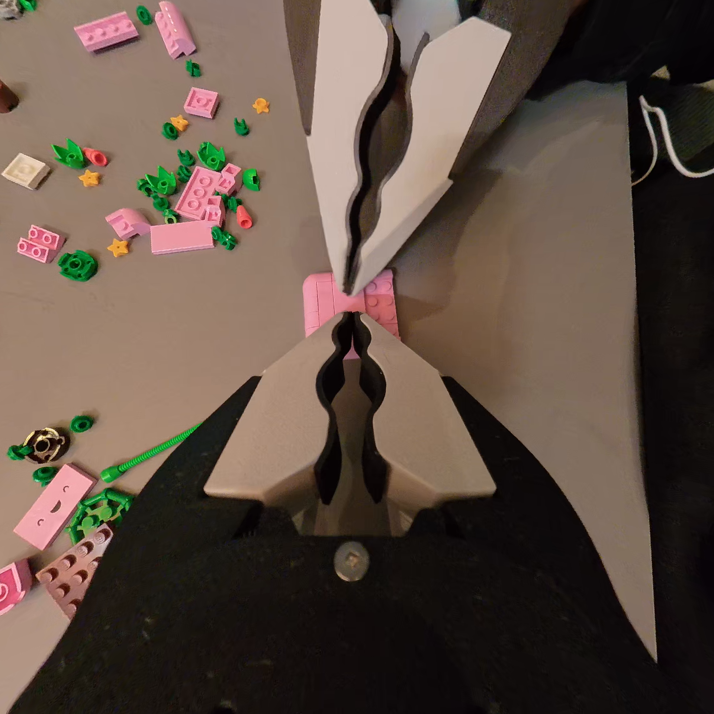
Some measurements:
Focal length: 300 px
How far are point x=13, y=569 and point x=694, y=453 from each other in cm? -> 29.6 cm
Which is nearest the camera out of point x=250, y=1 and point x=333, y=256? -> point x=333, y=256
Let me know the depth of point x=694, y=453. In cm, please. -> 13.7 cm
